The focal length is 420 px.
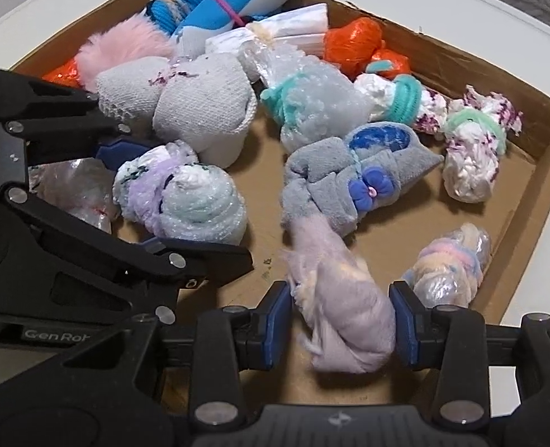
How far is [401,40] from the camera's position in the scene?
0.20 m

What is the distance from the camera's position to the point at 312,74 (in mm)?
169

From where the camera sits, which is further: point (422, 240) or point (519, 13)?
point (519, 13)

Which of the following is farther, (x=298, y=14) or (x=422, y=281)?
(x=298, y=14)

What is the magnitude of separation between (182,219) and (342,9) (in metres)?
0.15

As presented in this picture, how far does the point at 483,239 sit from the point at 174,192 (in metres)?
0.12

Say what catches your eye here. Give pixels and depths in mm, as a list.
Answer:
- grey sock roll (341, 178): 156 mm

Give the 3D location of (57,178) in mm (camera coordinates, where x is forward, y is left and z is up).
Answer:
(176, 102, 19)

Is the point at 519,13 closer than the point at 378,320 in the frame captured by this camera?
No

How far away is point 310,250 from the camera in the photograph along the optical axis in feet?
0.44

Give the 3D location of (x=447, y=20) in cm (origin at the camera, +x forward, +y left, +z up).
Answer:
(26.9, -12.6, 15.3)

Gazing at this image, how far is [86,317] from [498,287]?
0.12m

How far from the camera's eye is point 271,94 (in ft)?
0.61

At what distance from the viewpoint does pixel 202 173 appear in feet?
0.49

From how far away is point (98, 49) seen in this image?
0.20 meters

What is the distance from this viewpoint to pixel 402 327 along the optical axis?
0.11 meters

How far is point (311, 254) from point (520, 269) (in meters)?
0.07

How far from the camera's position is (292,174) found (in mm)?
163
